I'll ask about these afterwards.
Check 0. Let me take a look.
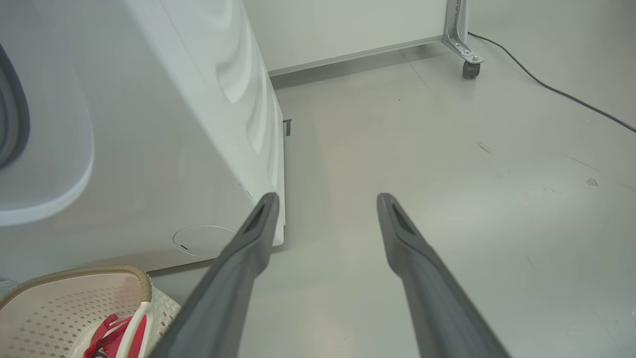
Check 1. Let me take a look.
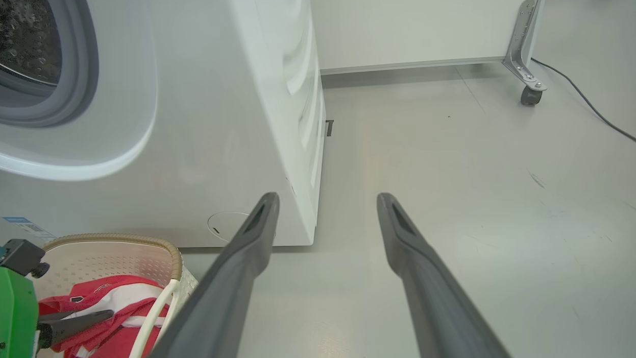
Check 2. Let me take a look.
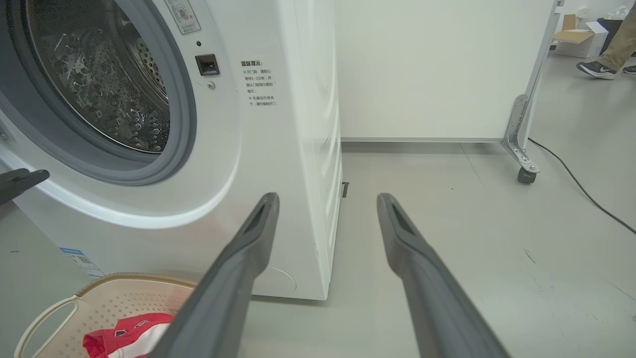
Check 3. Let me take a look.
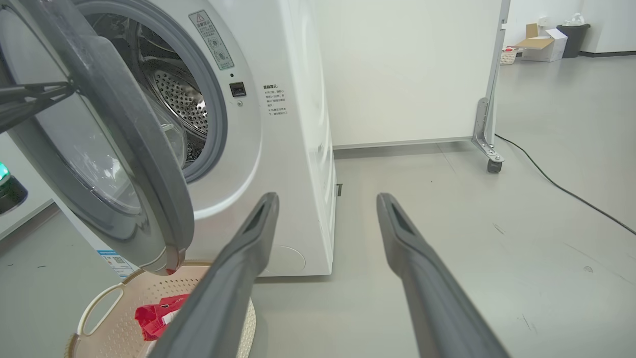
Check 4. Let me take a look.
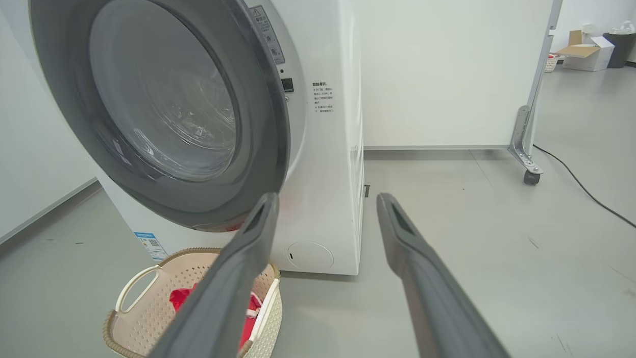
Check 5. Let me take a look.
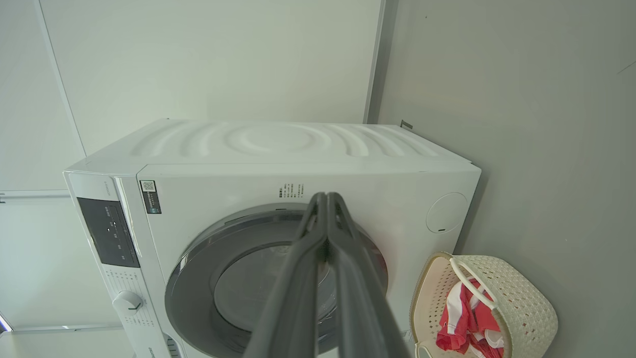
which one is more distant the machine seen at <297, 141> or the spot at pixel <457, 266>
The machine seen at <297, 141>.
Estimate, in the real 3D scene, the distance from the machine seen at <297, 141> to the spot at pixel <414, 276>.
About 0.420 metres.
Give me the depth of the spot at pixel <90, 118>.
About 0.762 metres.
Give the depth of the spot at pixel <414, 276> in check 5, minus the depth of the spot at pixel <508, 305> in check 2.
0.135 metres.
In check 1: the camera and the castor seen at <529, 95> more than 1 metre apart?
No.
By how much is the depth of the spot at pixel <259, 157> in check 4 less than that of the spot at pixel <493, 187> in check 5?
0.116 metres.
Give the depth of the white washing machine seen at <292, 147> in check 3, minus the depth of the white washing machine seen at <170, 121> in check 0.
0.161 metres.
